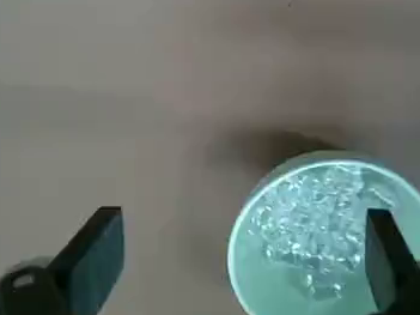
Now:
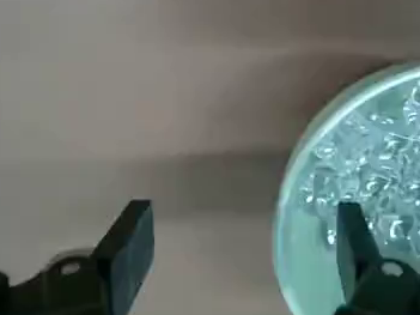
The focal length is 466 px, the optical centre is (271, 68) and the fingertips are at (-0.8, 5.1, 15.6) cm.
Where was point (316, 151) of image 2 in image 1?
[265, 195]
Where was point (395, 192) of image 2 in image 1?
[313, 227]
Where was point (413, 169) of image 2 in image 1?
[327, 218]
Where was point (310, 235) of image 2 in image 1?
[254, 250]
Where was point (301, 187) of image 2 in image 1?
[252, 218]
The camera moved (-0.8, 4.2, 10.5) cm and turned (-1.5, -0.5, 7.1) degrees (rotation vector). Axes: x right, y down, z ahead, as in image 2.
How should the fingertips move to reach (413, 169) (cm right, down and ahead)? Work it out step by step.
Same point in image 1: (327, 218)
Lens distortion: small
Corrected for the turn = (327, 218) rotated by (1.5, 0.5, -7.1) degrees = (348, 197)
Parallax in x = 348 − 413 = -65 px
Pixels from centre = 348 − 271 = 77 px
Depth = (focal length × move right − pixels from centre × move ahead) ÷ parallax = (466 × (-0.8) − 77 × 10.5) ÷ (-65) = (-372.8 − 808.5) ÷ (-65) = -1181.3 ÷ (-65) = 18.2 cm
Right of the camera = (x − centre x) × depth ÷ focal length = (413 − 271) × 18.2 ÷ 466 = 5.5 cm
Down from the camera = (y − centre y) × depth ÷ focal length = (169 − 68) × 18.2 ÷ 466 = 3.9 cm
Offset = (right, down, depth) − fingertips = (5.5, 3.9, 18.2) − (-0.8, 5.1, 15.6) = (6.3, -1.2, 2.6) cm
Is that point where the fingertips would close? no
